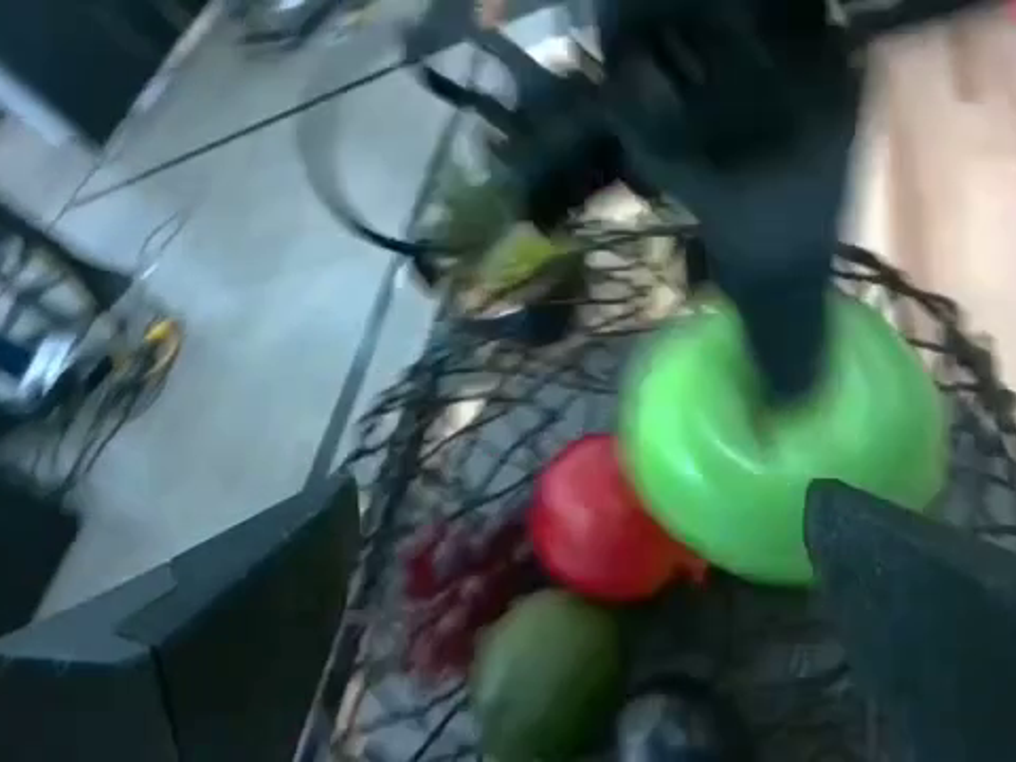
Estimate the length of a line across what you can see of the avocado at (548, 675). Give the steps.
Real size ≈ 6.9 cm
Endpoints: (470, 675), (623, 675)
Size in pixels = 623 - 470 = 153 px
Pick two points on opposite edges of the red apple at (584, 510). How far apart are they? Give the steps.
Real size ≈ 7.5 cm
Endpoints: (550, 462), (644, 595)
Size in pixels = sqrt((644 - 550)^2 + (595 - 462)^2) = 163 px
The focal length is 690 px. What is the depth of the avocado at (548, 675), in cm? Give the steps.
Distance from the camera = focal length * real size / size in pixels = 690 * 6.9 / 153 = 31.1 cm
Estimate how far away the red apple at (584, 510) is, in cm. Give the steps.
Distance from the camera = focal length * real size / size in pixels = 690 * 7.5 / 163 = 31.7 cm
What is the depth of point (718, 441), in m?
0.185
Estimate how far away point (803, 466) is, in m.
0.177
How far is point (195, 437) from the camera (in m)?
2.283
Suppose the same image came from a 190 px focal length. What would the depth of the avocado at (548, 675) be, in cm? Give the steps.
Distance from the camera = focal length * real size / size in pixels = 190 * 6.9 / 153 = 8.6 cm
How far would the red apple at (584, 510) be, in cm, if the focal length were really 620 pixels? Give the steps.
Distance from the camera = focal length * real size / size in pixels = 620 * 7.5 / 163 = 28.5 cm
